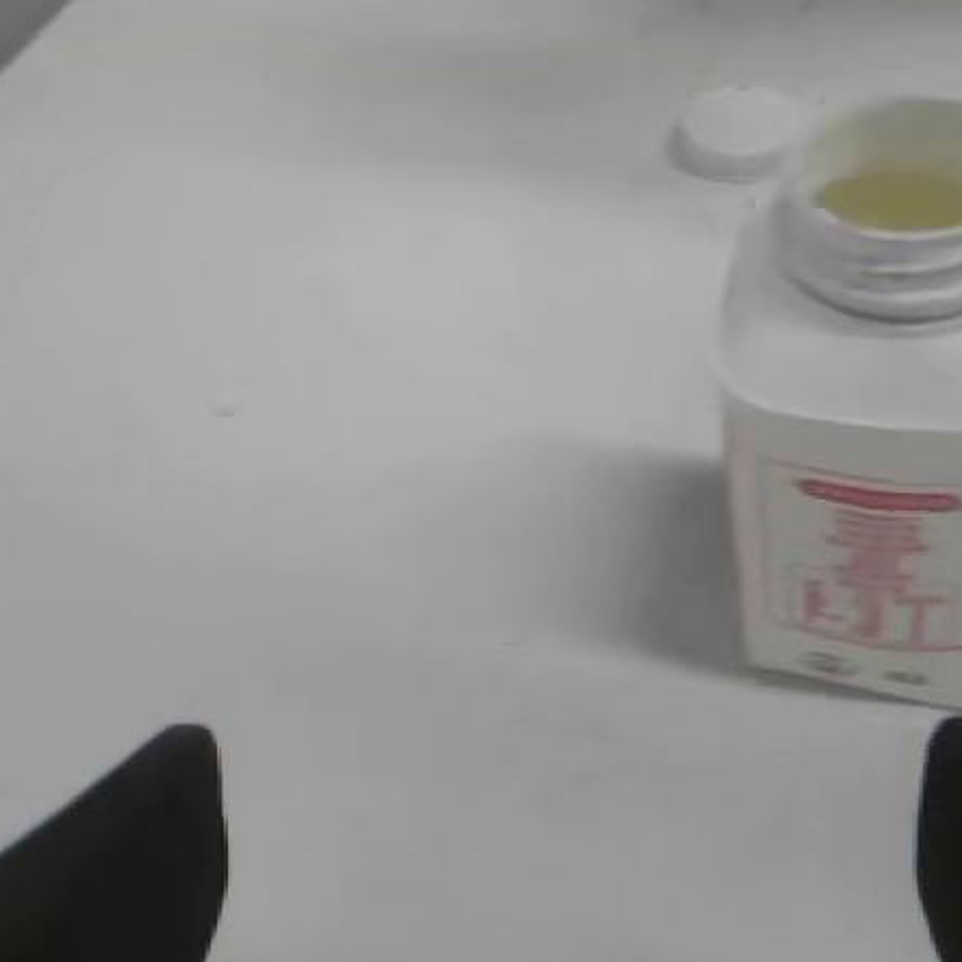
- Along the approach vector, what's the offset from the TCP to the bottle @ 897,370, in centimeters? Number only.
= 6.4
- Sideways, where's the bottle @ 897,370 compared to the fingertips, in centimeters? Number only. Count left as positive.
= -5.2
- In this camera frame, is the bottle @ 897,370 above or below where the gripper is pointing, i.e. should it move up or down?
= up
